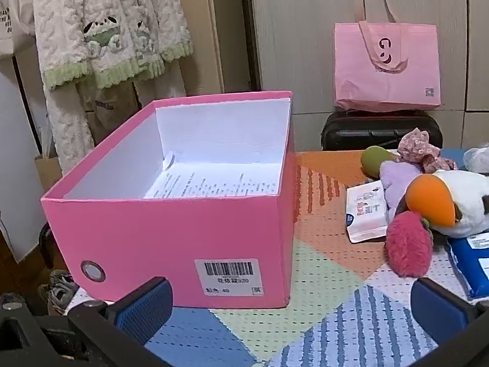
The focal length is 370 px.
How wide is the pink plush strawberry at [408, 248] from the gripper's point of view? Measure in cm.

Close to 4.2 cm.

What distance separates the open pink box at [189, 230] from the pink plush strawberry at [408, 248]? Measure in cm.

~17.9 cm

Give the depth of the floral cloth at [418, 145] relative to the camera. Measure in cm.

Estimated at 40.8 cm.

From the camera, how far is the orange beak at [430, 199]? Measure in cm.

Its depth is about 30.5 cm.

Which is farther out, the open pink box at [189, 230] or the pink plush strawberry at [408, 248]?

The pink plush strawberry sits farther back.

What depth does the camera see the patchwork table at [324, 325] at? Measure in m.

That's 0.279 m.

